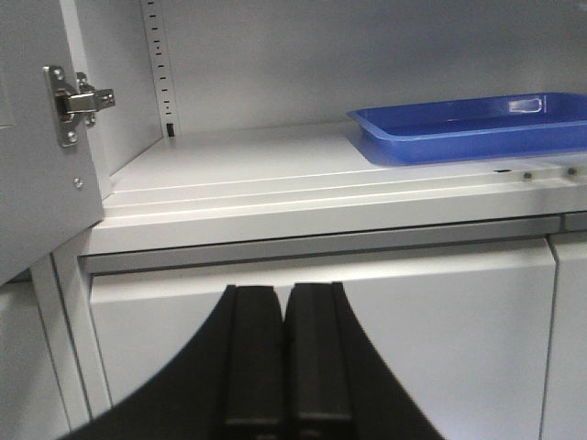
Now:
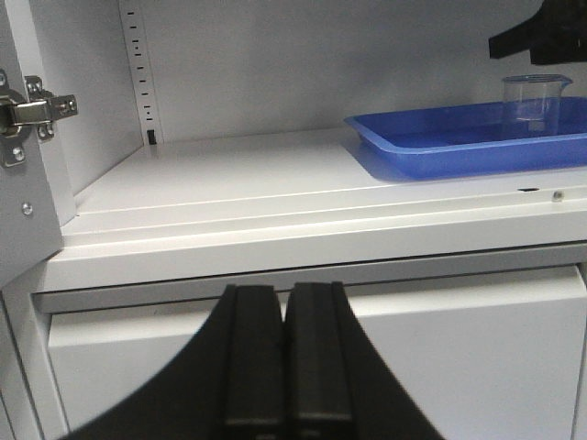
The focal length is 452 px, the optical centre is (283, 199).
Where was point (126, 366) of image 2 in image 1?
[156, 320]
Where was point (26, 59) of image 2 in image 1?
[76, 57]
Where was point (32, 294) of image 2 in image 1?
[78, 257]
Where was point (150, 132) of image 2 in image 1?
[169, 125]
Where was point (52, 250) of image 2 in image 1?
[96, 219]
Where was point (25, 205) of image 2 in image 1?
[76, 180]
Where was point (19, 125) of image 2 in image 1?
[72, 113]
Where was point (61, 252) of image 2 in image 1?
[103, 221]
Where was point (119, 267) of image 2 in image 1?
[152, 234]
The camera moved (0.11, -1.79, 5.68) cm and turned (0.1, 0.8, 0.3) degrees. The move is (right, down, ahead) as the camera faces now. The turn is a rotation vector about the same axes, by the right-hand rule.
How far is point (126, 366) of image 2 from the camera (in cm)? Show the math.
In image 1: (156, 320)
Lens distortion: small
Without the rotation = (156, 320) rotated by (-0.1, -0.8, -0.3) degrees = (150, 322)
Shift in y = 322 - 366 = -44 px
Pixels from centre = 322 - 199 = 123 px
Depth = (focal length * move down - pixels from centre * move ahead) / shift = (452 * (-1.79) - 123 * 5.68) / (-44) = (-809.08 - 698.64) / (-44) = -1507.72 / (-44) = 34.3 cm
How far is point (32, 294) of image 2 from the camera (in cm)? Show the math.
In image 1: (78, 257)
Lens distortion: small
Without the rotation = (78, 257) rotated by (-0.1, -0.8, -0.3) degrees = (71, 259)
Shift in x = 71 - 32 = 39 px
Pixels from centre = 71 - 283 = -212 px
Depth = (focal length * move right - pixels from centre * move ahead) / shift = (452 * 0.11 - (-212) * 5.68) / 39 = (49.72 - (-1204.16)) / 39 = 1253.88 / 39 = 32.2 cm
